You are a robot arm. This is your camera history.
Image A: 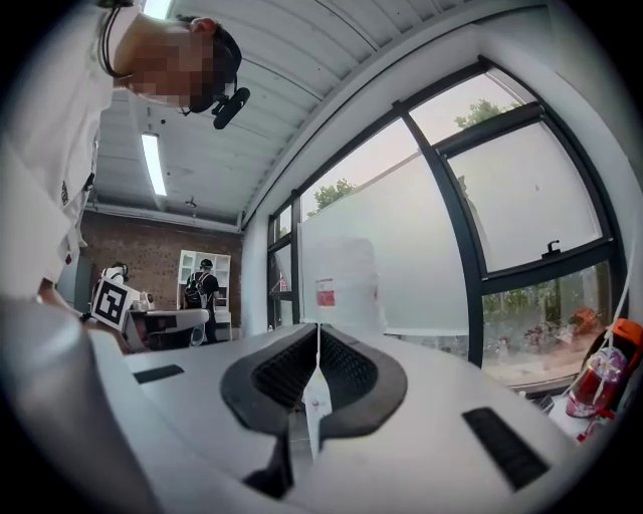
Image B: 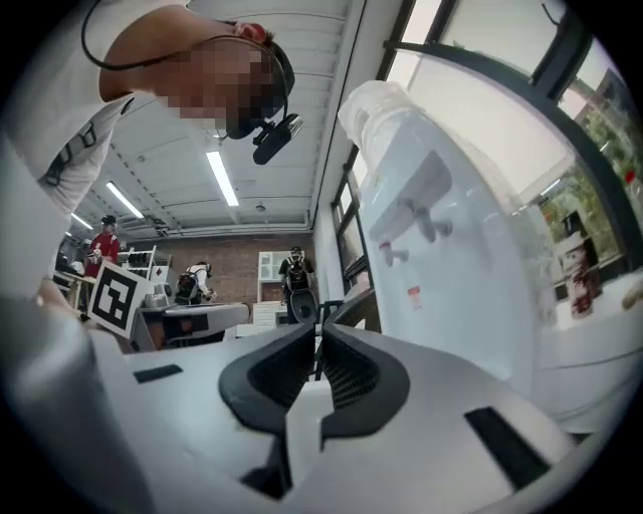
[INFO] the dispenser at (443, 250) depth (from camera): 20 centimeters
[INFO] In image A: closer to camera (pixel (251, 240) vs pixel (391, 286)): Pixel (391, 286)
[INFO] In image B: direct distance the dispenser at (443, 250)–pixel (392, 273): 14 centimeters
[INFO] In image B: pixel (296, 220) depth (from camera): 392 centimeters
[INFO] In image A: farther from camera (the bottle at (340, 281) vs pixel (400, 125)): Pixel (400, 125)
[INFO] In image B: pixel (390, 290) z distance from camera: 32 centimeters
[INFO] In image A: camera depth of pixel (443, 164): 70 centimeters
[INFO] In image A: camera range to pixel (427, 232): 84 centimeters
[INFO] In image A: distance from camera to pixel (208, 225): 278 centimeters
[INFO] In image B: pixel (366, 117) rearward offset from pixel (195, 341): 23 centimeters
